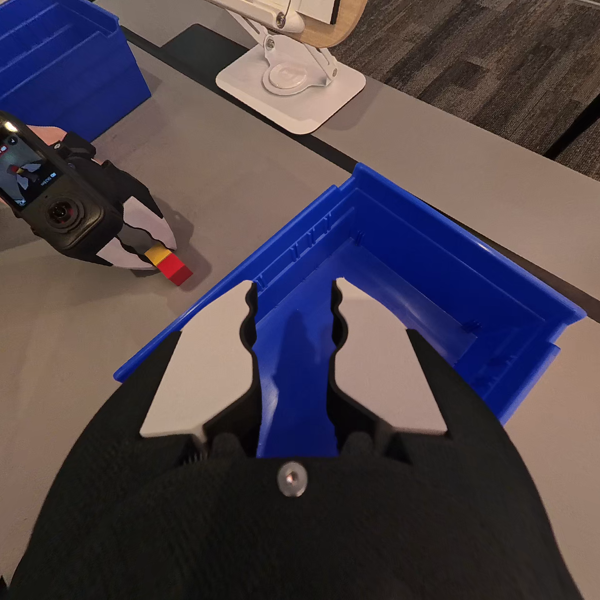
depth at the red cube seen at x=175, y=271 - 31 cm
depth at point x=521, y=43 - 147 cm
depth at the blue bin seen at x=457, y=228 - 22 cm
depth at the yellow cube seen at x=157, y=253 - 32 cm
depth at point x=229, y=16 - 52 cm
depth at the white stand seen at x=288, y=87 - 42 cm
